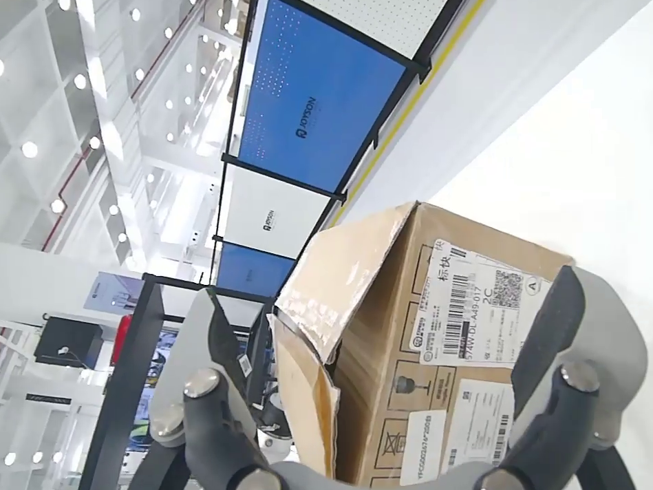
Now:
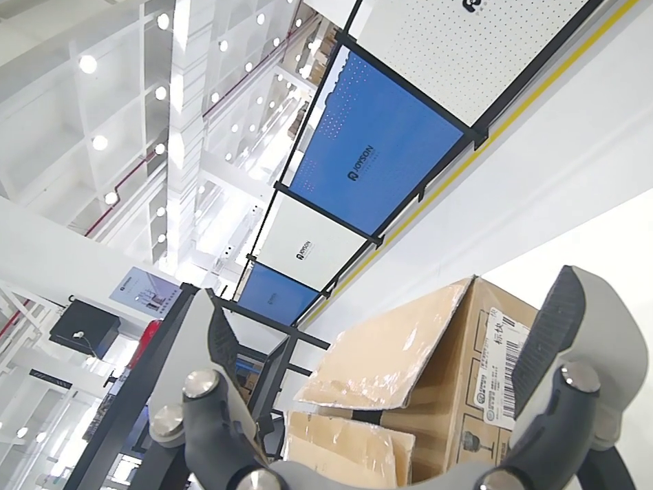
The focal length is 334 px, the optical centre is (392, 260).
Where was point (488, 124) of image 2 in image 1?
[429, 54]
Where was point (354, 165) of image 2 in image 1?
[300, 121]
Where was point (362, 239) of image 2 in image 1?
[326, 198]
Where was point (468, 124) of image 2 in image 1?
[409, 56]
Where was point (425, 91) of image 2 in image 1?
[358, 29]
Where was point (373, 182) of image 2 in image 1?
[325, 137]
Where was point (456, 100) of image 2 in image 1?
[391, 32]
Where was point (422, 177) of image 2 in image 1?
[373, 122]
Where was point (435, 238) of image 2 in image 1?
[396, 182]
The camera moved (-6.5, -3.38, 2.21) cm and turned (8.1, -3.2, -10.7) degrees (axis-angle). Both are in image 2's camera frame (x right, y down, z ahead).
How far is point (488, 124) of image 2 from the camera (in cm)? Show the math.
In image 1: (429, 54)
Lens distortion: too large to triangulate
Depth by eye ≈ 227.6 cm
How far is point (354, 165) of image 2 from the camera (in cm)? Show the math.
In image 1: (300, 121)
Lens distortion: small
Without the rotation = (300, 121) rotated by (-8.1, 3.2, 10.7) degrees = (345, 163)
Parallax in x = 345 − 354 = -9 px, too small to triangulate
Depth by eye ≈ 258.1 cm
